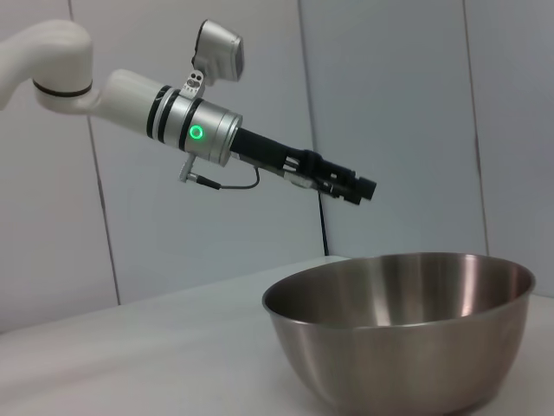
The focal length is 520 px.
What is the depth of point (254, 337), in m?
0.624
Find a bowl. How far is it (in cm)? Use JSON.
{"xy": [402, 334], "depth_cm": 35.2}
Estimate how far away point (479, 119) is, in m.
0.692
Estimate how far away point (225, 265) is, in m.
0.956
